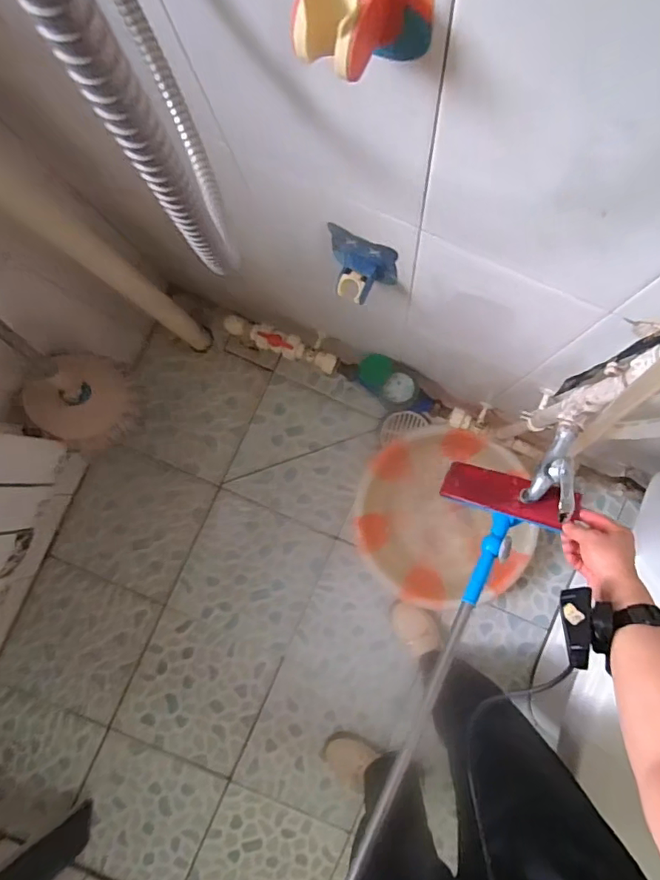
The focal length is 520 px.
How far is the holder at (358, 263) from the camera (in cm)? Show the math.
Edges: (328, 223), (397, 285)
Real span ≈ 10.8 cm
Span in the image = √((397 - 328)² + (285 - 223)²) = 93 px
Distance = focal length × real span / span in the image = 520 × 10.8 / 93 = 60.4 cm
